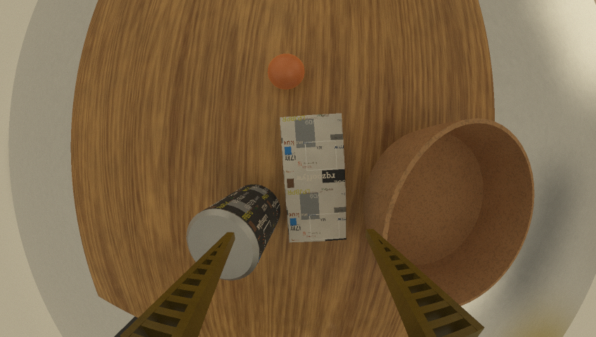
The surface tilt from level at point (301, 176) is 0 deg.
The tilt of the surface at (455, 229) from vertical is 90 deg.
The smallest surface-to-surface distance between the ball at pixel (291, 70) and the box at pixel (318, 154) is 1.3 in.
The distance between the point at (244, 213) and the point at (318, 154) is 4.2 in.
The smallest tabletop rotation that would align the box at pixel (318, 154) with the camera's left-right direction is 86 deg.
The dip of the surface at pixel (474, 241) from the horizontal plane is 86 deg.
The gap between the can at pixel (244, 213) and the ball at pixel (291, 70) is 4.7 in.
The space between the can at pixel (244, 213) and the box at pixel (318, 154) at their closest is 0.4 in.
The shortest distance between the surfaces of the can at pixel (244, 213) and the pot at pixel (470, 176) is 3.9 in.
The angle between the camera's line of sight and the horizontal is 83 deg.
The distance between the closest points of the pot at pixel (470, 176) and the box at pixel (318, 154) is 0.9 in.
